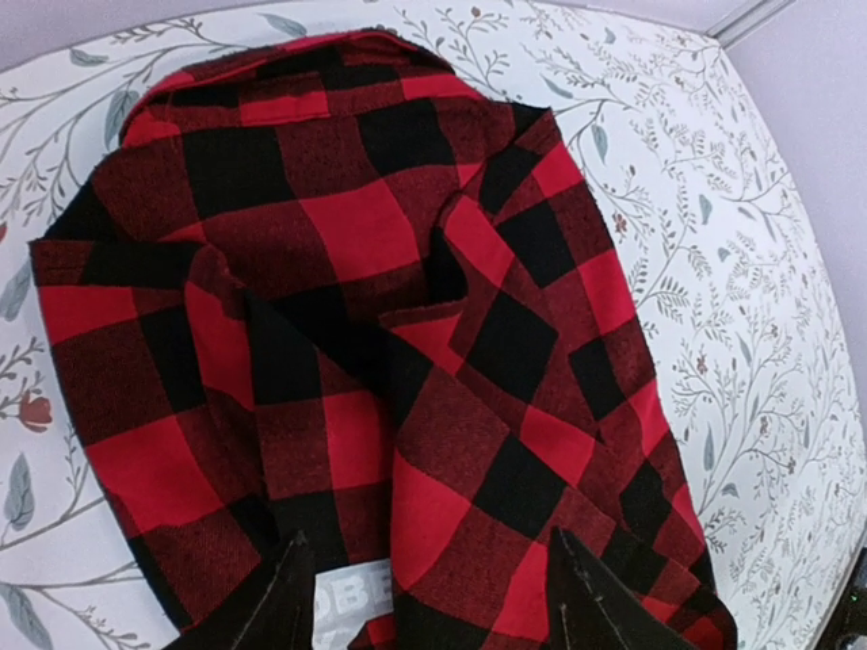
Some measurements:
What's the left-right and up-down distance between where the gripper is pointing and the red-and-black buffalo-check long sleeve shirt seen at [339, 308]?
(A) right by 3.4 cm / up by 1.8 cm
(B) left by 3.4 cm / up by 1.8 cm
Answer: B
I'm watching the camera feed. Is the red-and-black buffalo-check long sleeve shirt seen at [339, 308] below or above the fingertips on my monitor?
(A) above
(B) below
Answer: A
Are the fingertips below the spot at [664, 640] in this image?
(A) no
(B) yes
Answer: A
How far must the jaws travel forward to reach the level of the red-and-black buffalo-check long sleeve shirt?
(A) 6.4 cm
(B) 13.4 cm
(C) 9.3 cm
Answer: C
